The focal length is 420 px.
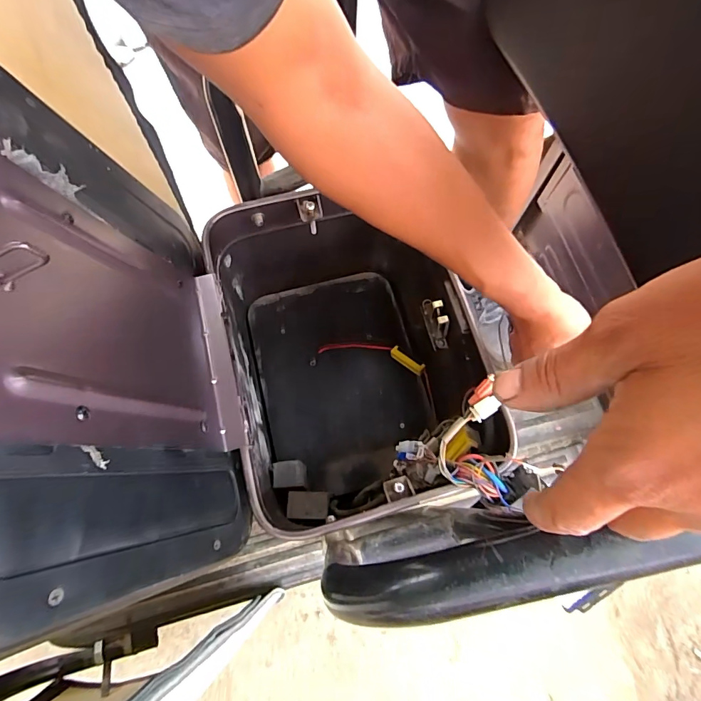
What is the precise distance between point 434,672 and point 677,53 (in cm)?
91.5

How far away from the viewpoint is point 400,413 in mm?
686

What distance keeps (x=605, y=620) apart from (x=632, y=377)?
36.59 inches

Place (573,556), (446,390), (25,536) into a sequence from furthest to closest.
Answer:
1. (446,390)
2. (25,536)
3. (573,556)

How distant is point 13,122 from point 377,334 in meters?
0.53

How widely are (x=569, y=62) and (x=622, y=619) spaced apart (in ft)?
3.10

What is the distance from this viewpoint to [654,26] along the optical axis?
0.23 meters

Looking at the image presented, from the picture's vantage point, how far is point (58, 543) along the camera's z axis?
0.25 metres

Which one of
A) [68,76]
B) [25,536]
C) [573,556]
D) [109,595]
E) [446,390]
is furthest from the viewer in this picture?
[446,390]

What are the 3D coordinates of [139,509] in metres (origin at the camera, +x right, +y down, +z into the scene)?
(-0.155, 0.118, 0.311)

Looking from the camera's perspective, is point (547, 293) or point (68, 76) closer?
point (547, 293)

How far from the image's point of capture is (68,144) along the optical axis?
0.37 meters

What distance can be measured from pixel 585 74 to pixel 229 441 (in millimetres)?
424

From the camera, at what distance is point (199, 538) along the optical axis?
1.183ft

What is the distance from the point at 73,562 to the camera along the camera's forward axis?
0.822 ft

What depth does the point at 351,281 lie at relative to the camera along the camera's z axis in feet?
2.50

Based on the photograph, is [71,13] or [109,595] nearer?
[109,595]

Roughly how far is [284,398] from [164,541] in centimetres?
38.4

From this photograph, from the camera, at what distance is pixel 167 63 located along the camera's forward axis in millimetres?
537

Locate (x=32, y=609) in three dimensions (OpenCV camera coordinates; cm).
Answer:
(-16.7, 13.6, 22.1)

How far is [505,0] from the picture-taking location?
318mm

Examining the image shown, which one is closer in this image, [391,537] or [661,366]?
[661,366]

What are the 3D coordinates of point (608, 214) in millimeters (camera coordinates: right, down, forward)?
(171, -90, 279)
